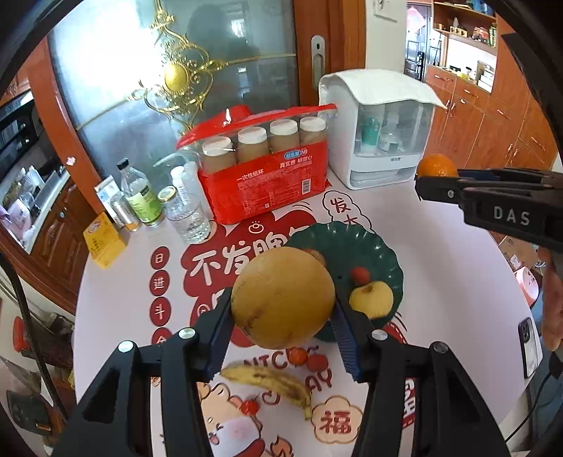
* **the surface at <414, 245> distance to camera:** 414 mm
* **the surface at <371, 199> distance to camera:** 507 mm
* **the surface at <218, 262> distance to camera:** 428 mm
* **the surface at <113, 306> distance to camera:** 370 mm
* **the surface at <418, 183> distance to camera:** 130 mm
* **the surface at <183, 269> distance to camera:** 422 mm
